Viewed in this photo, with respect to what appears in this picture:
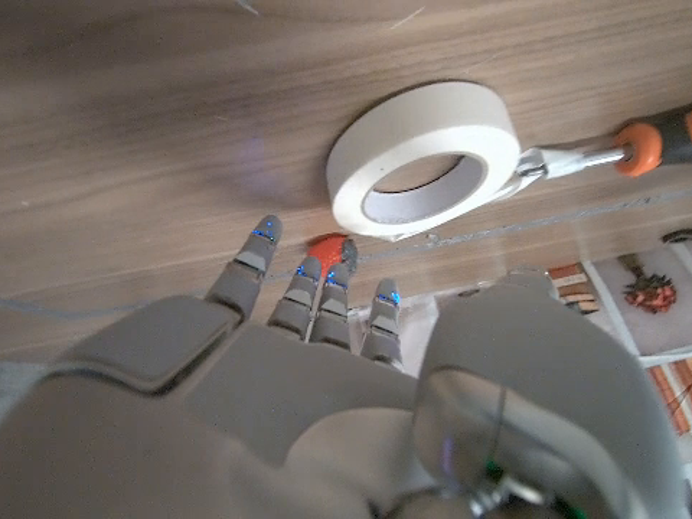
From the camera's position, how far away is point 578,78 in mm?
174

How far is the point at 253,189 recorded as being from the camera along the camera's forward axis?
0.210 metres

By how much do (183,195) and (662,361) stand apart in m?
0.760

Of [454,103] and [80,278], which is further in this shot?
[80,278]

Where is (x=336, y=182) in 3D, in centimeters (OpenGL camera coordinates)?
(-0.5, 4.1, -18.6)

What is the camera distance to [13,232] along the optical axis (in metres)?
0.205

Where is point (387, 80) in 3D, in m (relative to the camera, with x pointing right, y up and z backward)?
(0.019, 0.077, -0.152)

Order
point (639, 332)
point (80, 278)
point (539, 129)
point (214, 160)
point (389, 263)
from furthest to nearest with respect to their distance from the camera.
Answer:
point (639, 332)
point (389, 263)
point (80, 278)
point (539, 129)
point (214, 160)

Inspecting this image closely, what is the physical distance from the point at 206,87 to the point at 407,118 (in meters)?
0.091

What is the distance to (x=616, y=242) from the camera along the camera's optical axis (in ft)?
1.753

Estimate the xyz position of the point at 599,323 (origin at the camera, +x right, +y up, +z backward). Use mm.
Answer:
(458, -108, -569)

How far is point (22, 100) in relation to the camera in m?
0.130

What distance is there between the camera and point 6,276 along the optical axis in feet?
0.831

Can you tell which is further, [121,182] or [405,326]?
[405,326]

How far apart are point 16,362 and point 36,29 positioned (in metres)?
0.622

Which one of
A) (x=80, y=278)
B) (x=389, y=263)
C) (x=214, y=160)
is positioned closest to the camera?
(x=214, y=160)

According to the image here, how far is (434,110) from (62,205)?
8.40 inches

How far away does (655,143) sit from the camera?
8.32 inches

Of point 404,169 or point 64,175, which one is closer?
point 64,175

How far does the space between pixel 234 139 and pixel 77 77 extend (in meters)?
0.062

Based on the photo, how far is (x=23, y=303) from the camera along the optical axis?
0.309m

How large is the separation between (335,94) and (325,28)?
30 mm

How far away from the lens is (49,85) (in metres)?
0.126
